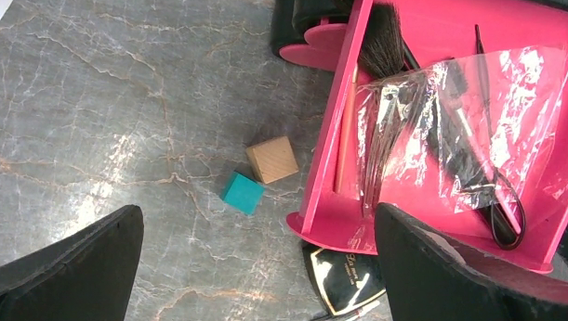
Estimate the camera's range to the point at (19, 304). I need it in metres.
around 0.071 m

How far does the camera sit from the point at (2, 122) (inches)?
around 11.1 in

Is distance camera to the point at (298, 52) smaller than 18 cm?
no

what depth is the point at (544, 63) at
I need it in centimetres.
around 24.1 cm

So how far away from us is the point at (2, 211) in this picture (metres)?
around 0.282 m

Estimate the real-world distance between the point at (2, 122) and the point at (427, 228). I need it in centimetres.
around 30.2 cm

